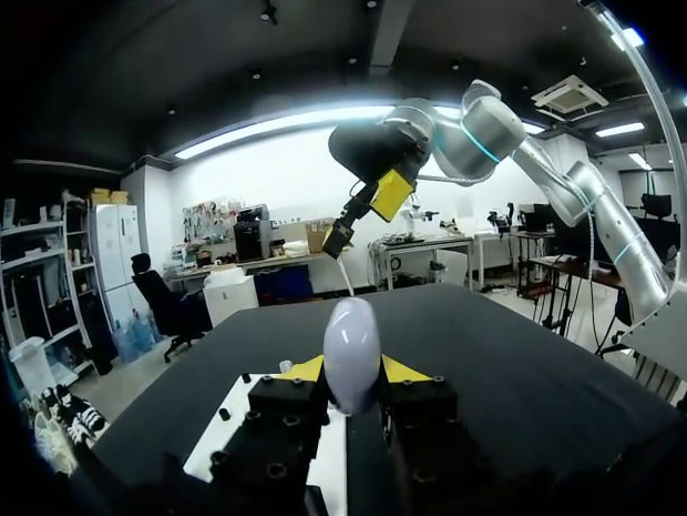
How far off is the spot at pixel 307,179 from whoever took this picture? Roughly is fine. Tell me briefly.
Answer:
10 ft from the camera.
How far off is the spot at pixel 226,138 from whoever took this picture? Roughly is fine. Tell me briefly.
Answer:
9 ft from the camera.
How far off is the spot at pixel 224,133 from whoever took this picture? Roughly is fine. Tell me briefly.
Answer:
8 ft from the camera.
